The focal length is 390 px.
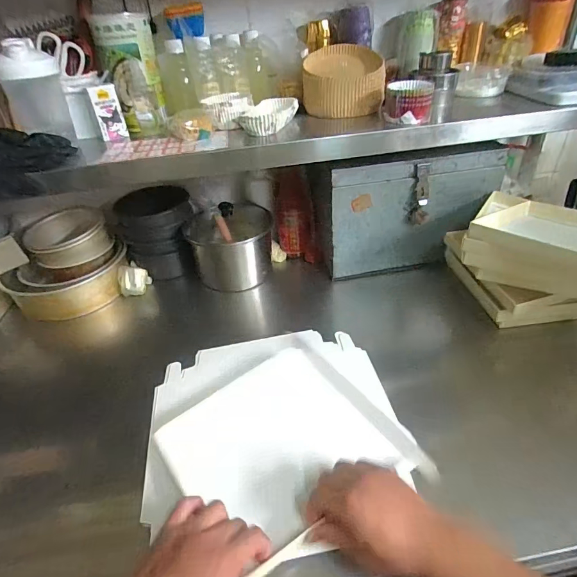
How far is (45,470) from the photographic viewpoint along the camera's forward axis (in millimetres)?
1328

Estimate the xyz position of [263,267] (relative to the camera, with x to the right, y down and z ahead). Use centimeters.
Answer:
(-5.4, -4.7, 85.4)

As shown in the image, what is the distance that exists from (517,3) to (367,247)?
0.586 m

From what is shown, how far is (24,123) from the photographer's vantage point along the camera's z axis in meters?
0.642

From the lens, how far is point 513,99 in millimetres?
762

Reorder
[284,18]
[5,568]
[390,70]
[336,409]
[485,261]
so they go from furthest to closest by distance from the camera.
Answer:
1. [5,568]
2. [390,70]
3. [284,18]
4. [485,261]
5. [336,409]

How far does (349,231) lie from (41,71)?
1.908 ft

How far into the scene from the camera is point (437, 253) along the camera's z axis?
838 mm

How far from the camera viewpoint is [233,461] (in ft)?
1.724

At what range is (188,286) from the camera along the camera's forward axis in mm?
906

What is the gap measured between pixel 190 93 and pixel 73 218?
1.356 feet

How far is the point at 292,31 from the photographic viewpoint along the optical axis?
0.733 m

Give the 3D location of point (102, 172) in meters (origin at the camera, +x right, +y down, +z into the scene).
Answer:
(-0.432, -0.269, 0.904)

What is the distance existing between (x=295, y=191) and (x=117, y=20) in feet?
1.412

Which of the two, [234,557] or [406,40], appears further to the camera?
[406,40]

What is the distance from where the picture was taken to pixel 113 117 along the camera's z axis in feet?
2.264

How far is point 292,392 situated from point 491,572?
0.311m

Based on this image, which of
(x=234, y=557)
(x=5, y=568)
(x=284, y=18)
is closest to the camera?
(x=234, y=557)

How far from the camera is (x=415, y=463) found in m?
0.489

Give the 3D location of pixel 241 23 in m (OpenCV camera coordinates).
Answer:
(-0.093, -0.522, 0.766)

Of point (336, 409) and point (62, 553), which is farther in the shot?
point (62, 553)

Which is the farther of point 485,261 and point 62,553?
point 62,553

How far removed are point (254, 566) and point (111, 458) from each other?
124.8cm
